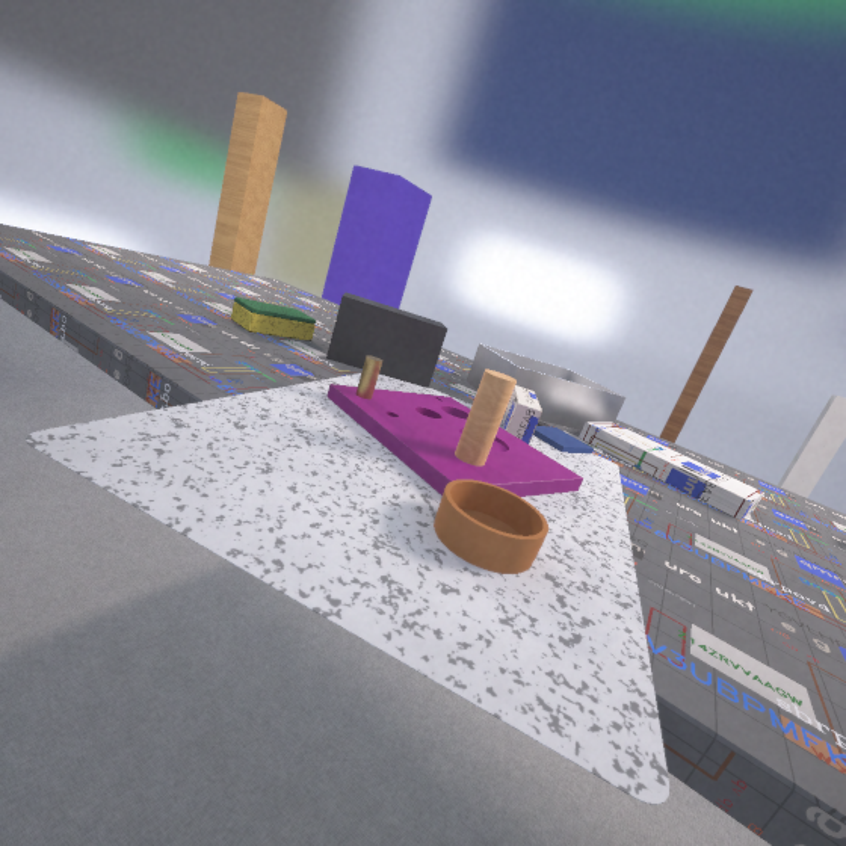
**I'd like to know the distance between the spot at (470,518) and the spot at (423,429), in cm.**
Approximately 15.6 centimetres

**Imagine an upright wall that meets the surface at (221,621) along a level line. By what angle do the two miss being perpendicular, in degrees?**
Approximately 0 deg

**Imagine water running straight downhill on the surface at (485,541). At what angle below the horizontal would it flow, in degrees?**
Approximately 89 deg

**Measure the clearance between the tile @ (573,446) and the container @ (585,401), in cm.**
Approximately 4.4 centimetres

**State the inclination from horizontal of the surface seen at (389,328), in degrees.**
Approximately 90 deg

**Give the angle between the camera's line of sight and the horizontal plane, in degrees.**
Approximately 17 deg

